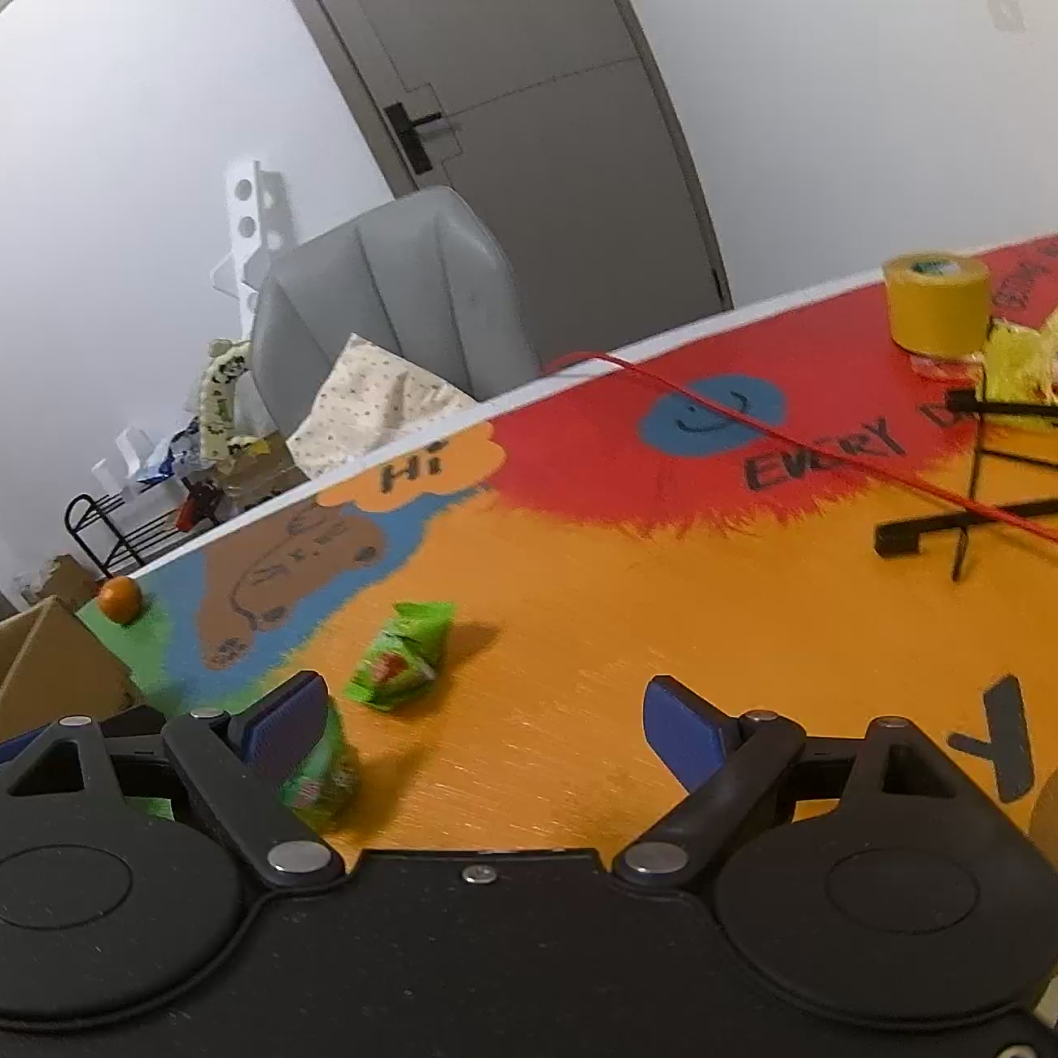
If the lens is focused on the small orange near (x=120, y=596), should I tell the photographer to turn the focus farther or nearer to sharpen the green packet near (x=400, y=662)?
nearer
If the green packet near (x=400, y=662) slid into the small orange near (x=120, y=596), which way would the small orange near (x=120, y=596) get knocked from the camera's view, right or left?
left
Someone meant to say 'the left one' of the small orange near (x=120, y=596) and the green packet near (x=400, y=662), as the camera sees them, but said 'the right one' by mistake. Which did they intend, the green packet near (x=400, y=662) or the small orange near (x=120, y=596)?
the small orange
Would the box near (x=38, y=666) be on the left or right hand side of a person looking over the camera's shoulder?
left
